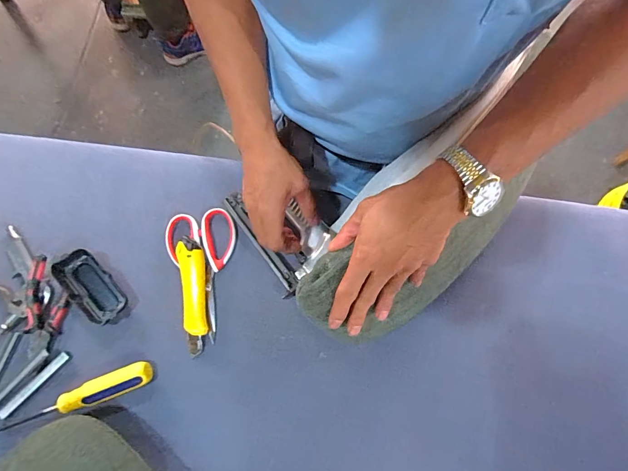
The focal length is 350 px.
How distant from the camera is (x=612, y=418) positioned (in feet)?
1.449

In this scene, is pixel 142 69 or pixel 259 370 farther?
pixel 142 69

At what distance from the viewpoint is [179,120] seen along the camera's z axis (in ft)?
4.877

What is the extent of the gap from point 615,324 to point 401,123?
449 mm

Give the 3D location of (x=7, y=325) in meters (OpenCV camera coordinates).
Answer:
(-0.417, 0.124, 0.513)

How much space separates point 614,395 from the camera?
45.2cm

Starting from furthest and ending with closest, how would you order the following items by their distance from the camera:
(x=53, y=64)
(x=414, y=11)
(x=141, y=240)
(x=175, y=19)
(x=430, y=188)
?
(x=53, y=64) → (x=175, y=19) → (x=141, y=240) → (x=430, y=188) → (x=414, y=11)

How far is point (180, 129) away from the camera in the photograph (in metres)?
1.474

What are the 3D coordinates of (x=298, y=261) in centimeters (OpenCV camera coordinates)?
(-2.0, 3.7, 50.6)

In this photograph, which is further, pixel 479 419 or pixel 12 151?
pixel 12 151

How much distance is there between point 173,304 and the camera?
518 millimetres

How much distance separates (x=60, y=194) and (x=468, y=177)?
60.9 cm

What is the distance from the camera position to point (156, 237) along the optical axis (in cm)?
54.9

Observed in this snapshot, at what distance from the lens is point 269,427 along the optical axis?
467mm

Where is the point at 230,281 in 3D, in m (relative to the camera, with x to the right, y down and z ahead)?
(-0.120, 0.068, 0.526)

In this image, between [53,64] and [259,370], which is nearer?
[259,370]

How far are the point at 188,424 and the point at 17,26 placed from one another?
6.615 ft

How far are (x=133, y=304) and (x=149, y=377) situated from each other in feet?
0.354

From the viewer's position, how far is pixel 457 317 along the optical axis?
504 millimetres

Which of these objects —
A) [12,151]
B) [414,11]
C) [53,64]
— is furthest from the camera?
[53,64]

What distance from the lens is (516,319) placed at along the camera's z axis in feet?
1.608

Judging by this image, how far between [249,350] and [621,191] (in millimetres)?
1099

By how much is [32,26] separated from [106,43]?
39.1 centimetres
